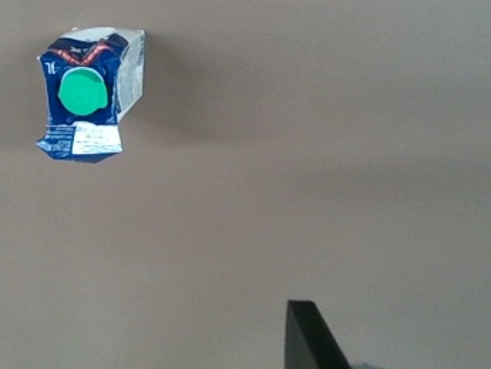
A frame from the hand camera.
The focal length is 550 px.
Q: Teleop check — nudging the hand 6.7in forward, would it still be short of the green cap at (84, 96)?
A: Yes
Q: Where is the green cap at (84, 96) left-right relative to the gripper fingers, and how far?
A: Left 4.4cm
